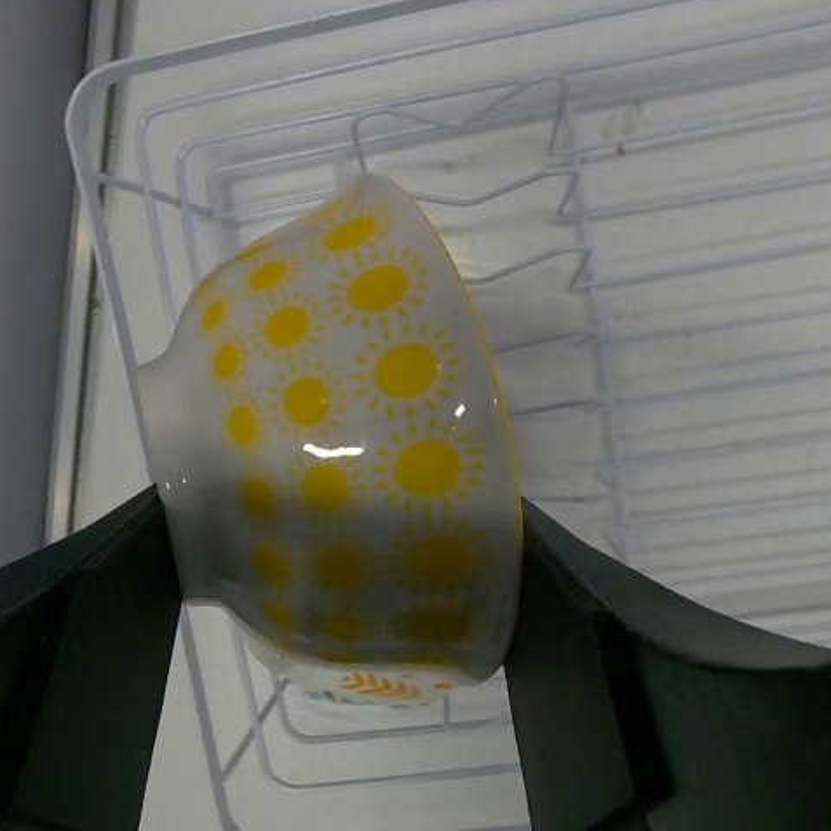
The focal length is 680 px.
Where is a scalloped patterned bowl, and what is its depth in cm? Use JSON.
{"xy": [333, 469], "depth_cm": 10.6}
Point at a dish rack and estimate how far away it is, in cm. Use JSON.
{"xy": [675, 190], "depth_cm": 33.0}
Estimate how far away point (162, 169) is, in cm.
35.0
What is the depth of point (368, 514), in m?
0.105
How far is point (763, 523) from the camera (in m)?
0.348
